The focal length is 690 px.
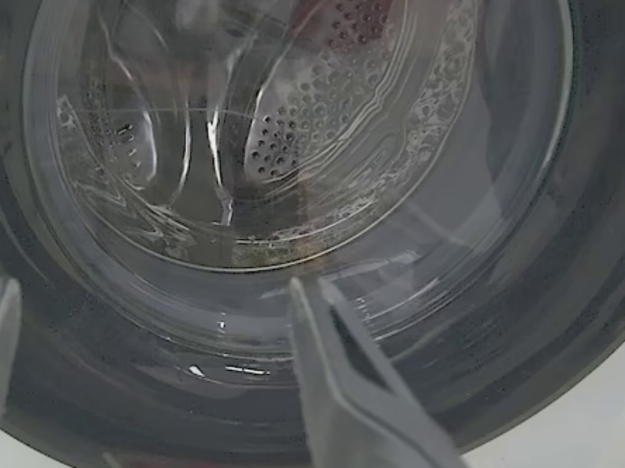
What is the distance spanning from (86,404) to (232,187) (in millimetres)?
164

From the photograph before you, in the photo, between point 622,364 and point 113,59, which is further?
point 622,364

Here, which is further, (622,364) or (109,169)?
(622,364)

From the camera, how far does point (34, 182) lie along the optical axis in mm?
361

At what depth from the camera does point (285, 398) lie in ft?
1.45

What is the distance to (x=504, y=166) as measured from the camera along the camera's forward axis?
0.46 metres

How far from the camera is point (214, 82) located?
0.40 metres

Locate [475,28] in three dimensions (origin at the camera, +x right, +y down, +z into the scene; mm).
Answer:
(87, -113, 419)

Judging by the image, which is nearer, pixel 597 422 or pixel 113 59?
pixel 113 59

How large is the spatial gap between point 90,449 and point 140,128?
20.3 centimetres

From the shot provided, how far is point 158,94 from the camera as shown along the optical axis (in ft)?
1.29

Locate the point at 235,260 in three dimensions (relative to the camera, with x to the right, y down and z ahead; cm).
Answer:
(-4.9, 1.8, 45.1)

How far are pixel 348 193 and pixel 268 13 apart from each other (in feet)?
0.42

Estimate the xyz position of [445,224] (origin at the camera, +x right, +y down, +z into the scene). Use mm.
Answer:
(82, -5, 471)

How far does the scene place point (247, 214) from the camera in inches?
17.58

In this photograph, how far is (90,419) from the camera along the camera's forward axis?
1.329ft

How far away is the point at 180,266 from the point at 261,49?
0.14 metres

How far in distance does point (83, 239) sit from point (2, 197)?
6.1 centimetres

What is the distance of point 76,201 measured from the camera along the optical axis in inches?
15.26

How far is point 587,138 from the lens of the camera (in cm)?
43.2

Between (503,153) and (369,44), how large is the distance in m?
0.11
